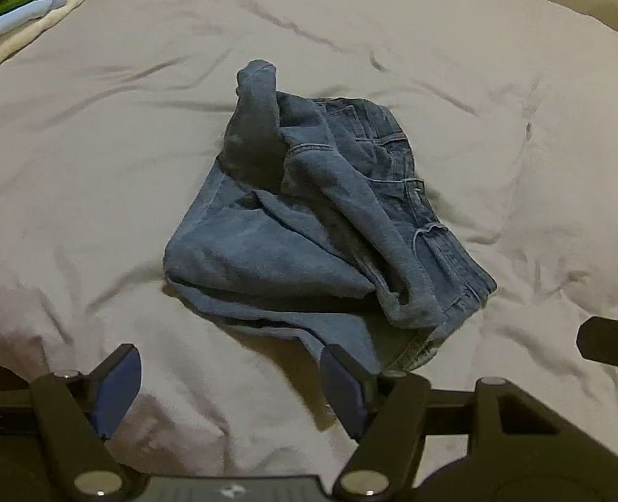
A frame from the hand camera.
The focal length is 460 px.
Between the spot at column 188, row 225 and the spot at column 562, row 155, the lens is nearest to the spot at column 188, row 225.
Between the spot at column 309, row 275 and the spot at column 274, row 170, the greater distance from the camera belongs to the spot at column 274, row 170.
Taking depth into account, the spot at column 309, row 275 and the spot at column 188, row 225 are 14.7 cm apart.
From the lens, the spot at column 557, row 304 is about 53.9 cm away.
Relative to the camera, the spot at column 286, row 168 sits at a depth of 50.5 cm.
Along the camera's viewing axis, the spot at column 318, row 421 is 42.0 cm out.
